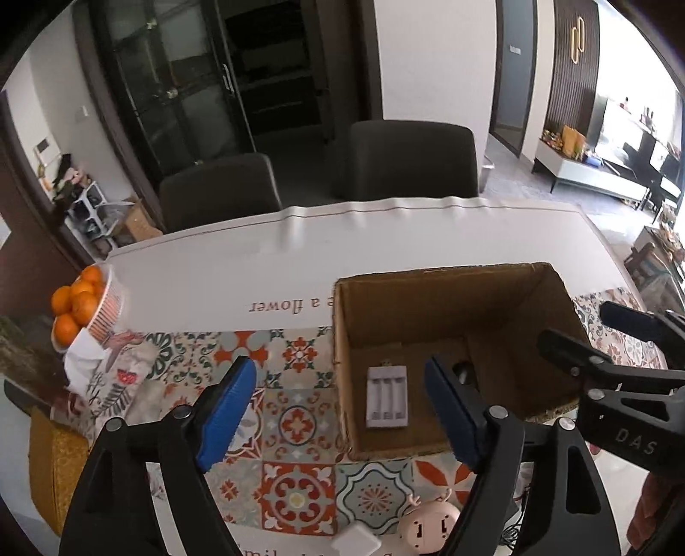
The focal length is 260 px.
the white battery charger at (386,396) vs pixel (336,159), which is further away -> My answer is pixel (336,159).
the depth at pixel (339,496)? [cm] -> That's 24.1 centimetres.
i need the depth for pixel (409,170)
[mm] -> About 646 millimetres from the camera.
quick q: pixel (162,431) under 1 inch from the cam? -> no
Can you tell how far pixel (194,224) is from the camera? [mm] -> It's 623 millimetres away.
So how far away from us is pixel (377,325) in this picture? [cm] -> Estimated at 29.7 centimetres.
